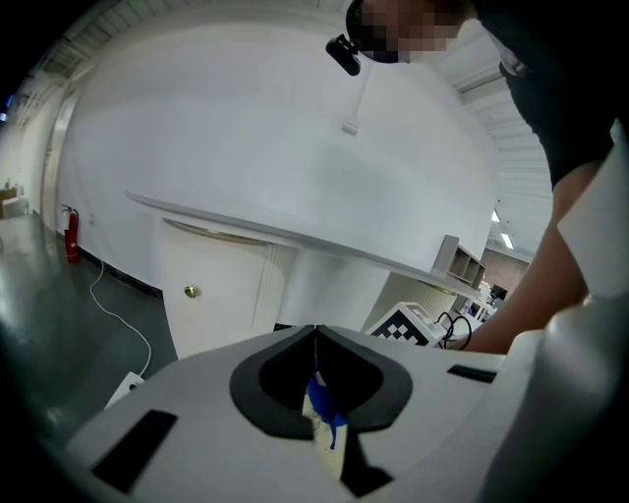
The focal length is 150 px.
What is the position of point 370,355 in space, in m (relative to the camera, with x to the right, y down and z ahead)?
(0.029, 0.053, 0.065)

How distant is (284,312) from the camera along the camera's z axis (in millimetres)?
873

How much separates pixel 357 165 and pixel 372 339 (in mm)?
842

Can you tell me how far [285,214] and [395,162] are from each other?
0.714 m

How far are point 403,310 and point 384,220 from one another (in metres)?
0.776

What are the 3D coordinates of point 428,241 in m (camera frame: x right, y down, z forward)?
(0.829, -0.092, 0.912)

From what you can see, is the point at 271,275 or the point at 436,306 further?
the point at 436,306

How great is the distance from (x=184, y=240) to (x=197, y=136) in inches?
29.75

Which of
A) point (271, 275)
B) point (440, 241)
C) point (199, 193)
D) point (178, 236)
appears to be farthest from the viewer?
point (440, 241)

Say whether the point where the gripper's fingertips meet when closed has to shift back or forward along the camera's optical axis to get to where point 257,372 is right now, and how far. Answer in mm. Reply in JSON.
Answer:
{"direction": "back", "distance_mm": 58}

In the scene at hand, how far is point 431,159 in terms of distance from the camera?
0.756m

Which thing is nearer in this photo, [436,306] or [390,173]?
[436,306]

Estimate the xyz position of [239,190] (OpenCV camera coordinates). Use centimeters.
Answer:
(-36.8, -31.4, 65.1)

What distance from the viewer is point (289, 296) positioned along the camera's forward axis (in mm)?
846

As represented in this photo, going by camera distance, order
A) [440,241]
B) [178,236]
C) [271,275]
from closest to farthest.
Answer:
[178,236] → [271,275] → [440,241]

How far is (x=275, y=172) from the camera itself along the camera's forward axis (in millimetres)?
659

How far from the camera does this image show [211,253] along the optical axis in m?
0.238

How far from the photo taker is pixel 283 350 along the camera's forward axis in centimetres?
7.2

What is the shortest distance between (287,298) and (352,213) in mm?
609

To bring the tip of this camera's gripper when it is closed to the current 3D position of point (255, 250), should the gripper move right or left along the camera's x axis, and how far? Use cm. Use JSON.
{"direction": "left", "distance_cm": 12.2}

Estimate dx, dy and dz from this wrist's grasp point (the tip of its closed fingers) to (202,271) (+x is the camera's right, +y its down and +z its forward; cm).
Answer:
(-21.8, -2.0, 13.1)

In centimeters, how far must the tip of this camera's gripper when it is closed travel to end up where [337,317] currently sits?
95.1

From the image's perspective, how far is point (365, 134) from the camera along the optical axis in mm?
664

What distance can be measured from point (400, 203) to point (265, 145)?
0.818m

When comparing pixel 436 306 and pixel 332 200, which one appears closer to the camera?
pixel 436 306

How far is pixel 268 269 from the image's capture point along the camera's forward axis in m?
0.315

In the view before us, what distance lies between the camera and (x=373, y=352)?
68mm
